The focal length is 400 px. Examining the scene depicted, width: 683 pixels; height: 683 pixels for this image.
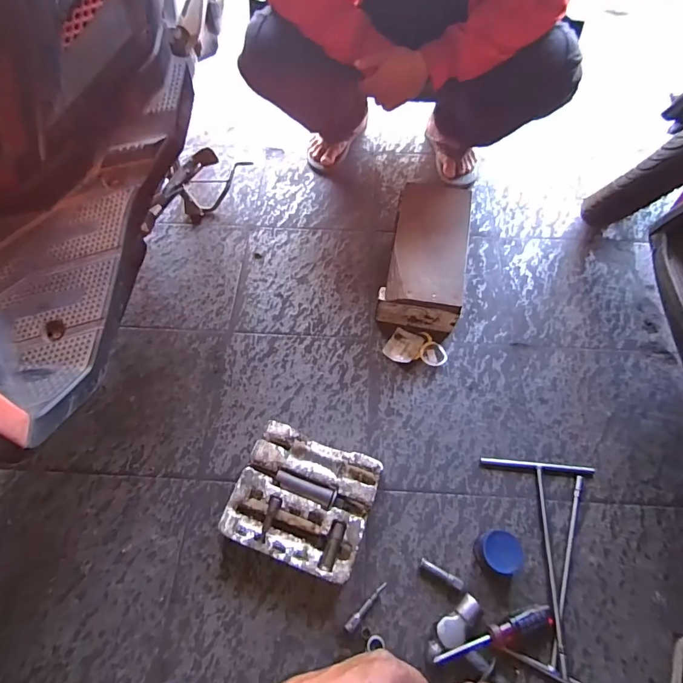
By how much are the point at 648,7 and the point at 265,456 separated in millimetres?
2161

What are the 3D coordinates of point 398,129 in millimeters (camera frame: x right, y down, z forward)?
(167, -619, 1169)

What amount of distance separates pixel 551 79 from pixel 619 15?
4.184 feet

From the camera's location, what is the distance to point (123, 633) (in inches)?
23.54

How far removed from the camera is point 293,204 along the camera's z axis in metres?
1.017

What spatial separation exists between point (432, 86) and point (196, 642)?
1.013 metres

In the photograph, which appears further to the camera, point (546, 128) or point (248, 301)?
point (546, 128)

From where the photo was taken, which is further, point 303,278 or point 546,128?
point 546,128

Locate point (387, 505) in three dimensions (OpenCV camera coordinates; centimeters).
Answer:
(7.9, 27.9, 68.0)

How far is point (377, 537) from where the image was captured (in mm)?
656

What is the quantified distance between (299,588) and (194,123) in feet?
3.989

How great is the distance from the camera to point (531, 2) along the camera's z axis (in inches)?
26.02

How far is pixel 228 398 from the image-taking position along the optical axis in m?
0.774

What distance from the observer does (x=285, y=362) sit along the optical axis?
810mm

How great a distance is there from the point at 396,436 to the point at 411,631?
0.293 meters

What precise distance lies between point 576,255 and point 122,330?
1030mm

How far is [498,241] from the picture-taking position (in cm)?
96.1

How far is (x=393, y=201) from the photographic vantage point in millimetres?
1015

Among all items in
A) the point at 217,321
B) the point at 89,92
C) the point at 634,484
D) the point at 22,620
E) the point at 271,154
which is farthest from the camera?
the point at 271,154

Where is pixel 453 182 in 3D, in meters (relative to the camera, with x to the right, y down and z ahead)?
(0.293, -0.417, 1.052)

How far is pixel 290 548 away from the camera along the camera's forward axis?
617 mm

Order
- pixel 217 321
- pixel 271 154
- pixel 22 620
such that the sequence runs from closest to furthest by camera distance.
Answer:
pixel 22 620, pixel 217 321, pixel 271 154
